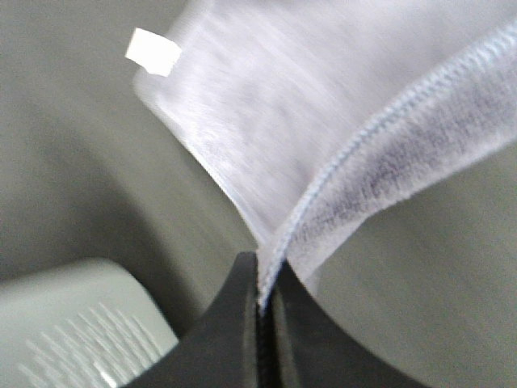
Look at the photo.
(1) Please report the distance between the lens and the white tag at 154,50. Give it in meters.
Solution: That's 0.322 m.
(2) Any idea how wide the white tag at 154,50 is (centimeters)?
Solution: That'd be about 3.1 cm.
